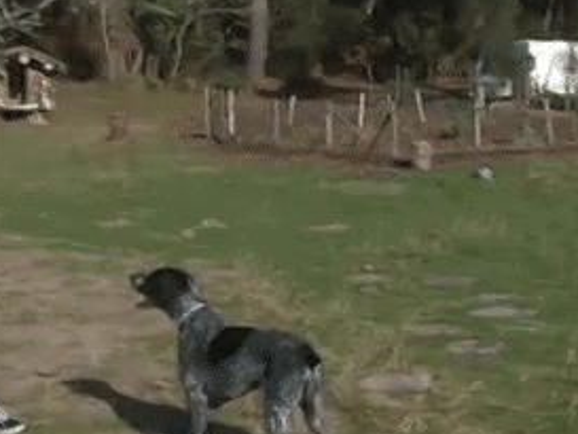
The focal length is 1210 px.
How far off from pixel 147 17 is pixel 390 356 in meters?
33.3

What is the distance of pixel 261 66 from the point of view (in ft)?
128

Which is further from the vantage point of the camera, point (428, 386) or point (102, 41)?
point (102, 41)

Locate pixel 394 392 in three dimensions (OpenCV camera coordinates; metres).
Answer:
(0.55, 0.91, 6.23)

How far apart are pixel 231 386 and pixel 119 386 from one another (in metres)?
1.80

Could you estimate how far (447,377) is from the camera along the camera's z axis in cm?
649

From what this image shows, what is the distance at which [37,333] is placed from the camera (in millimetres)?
7549

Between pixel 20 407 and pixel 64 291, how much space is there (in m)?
2.98

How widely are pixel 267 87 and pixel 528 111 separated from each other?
1515 cm

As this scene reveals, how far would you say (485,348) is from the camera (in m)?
7.13

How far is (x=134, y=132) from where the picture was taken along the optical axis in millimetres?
24317

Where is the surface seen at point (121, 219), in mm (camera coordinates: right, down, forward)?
(-1797, 23, 12985)

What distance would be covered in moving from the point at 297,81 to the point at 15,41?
9.45 m

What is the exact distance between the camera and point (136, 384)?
6.43m

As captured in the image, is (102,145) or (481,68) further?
(481,68)

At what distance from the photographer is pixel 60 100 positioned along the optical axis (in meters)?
34.8

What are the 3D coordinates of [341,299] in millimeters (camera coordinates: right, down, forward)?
(377, 588, 8606)

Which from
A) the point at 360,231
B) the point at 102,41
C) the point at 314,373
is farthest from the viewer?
the point at 102,41

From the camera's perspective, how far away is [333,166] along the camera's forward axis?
18.2 meters

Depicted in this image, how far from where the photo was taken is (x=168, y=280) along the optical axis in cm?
511

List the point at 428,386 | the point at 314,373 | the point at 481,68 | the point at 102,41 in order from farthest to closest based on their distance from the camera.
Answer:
the point at 102,41 > the point at 481,68 > the point at 428,386 > the point at 314,373

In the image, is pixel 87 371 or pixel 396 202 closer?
pixel 87 371

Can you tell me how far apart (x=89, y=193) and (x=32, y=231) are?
3416mm
